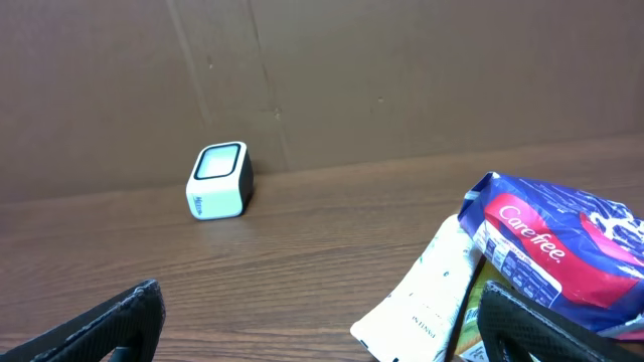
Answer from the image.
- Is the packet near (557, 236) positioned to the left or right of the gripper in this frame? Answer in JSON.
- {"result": "right"}
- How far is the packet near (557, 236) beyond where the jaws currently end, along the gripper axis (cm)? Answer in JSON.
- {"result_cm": 9.9}
